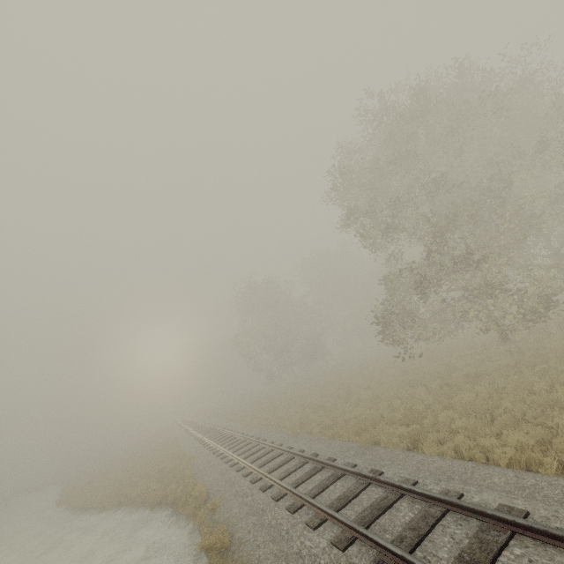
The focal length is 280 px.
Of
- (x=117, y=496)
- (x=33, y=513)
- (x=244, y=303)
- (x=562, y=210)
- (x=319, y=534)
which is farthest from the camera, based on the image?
(x=244, y=303)

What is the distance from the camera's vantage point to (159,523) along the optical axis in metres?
13.1

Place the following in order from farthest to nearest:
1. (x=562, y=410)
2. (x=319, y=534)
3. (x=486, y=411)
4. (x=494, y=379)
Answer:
(x=494, y=379)
(x=486, y=411)
(x=562, y=410)
(x=319, y=534)

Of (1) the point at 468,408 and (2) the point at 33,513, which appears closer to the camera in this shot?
(1) the point at 468,408

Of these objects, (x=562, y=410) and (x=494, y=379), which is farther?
(x=494, y=379)

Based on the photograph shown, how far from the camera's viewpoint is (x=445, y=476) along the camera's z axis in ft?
23.0

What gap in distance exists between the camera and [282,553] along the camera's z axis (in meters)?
6.68

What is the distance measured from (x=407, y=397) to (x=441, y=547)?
1116cm

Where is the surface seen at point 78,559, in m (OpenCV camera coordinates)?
(-9.50, 12.97, 13.20)

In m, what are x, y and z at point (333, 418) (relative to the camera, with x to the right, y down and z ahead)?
(3.00, 7.91, 16.39)

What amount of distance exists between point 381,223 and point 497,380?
10006mm

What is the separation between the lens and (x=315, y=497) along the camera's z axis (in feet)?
26.8

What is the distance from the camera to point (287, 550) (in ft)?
22.0

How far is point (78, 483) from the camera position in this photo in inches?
1190

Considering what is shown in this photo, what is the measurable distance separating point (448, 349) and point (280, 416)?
45.6 ft

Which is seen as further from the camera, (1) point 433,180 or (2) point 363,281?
(2) point 363,281

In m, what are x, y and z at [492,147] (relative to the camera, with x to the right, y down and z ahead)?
(12.64, -8.08, 16.95)

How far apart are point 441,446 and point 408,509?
3.43m

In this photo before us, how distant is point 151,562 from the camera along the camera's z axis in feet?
33.1
